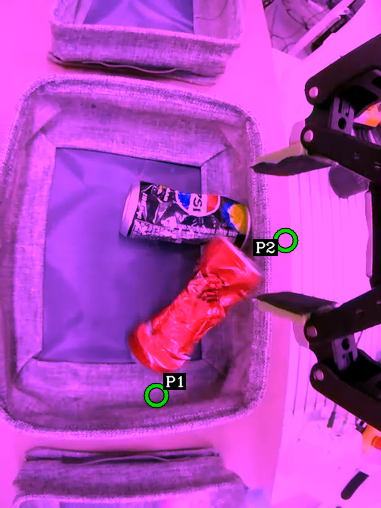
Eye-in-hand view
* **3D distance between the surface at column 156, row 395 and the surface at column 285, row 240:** 23.1 cm
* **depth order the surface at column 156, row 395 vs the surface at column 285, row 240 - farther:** the surface at column 285, row 240
